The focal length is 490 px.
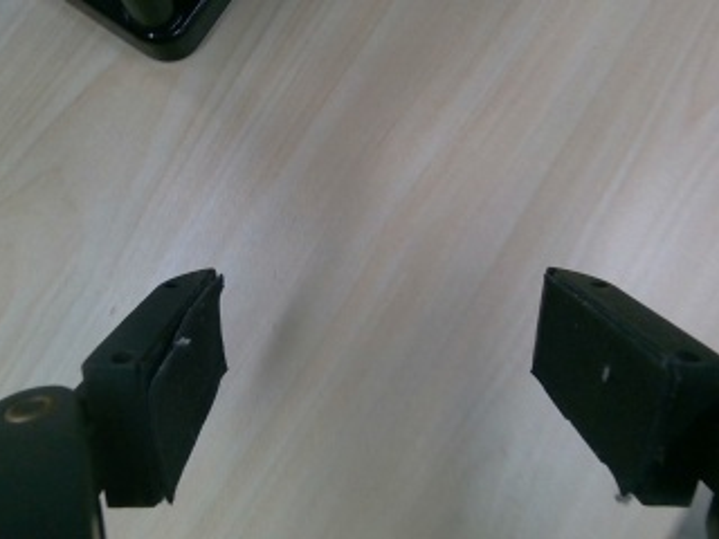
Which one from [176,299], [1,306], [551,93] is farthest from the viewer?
[551,93]

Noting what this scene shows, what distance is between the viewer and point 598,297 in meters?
0.087

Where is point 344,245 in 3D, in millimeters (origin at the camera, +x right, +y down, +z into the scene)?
(-5, -8, 173)

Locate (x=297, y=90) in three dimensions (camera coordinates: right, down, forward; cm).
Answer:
(-2.2, -6.4, 17.2)

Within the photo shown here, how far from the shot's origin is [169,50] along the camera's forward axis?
160mm

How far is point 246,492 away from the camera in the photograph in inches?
6.51

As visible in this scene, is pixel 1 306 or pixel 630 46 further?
pixel 630 46

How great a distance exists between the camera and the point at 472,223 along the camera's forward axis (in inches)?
7.07

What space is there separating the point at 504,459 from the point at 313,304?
89mm

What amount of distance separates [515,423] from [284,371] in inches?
3.37

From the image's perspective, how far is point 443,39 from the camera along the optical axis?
0.592ft

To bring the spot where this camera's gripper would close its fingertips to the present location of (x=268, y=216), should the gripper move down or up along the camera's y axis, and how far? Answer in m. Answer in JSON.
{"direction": "up", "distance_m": 0.026}

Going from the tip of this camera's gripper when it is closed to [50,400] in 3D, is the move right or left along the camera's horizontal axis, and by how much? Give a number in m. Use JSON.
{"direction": "left", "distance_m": 0.045}

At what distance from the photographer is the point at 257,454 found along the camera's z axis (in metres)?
0.166

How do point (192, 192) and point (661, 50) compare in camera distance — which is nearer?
point (192, 192)

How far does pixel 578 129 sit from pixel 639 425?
0.141m

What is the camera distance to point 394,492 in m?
0.172

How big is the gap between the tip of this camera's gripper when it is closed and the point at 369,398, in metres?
0.070

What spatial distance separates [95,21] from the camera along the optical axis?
16.4 cm

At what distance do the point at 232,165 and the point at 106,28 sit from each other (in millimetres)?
64

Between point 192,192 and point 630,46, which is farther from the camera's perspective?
point 630,46

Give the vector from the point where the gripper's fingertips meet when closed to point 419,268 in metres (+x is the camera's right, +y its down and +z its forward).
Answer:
(0.018, -0.008, 0.063)

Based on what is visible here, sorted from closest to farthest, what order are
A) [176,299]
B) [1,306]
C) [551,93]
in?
1. [176,299]
2. [1,306]
3. [551,93]

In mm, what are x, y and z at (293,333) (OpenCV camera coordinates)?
(-23, 22, 169)

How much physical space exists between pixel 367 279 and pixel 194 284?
0.294 ft

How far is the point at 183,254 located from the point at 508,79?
13.4 centimetres

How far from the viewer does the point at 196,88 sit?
16.8cm
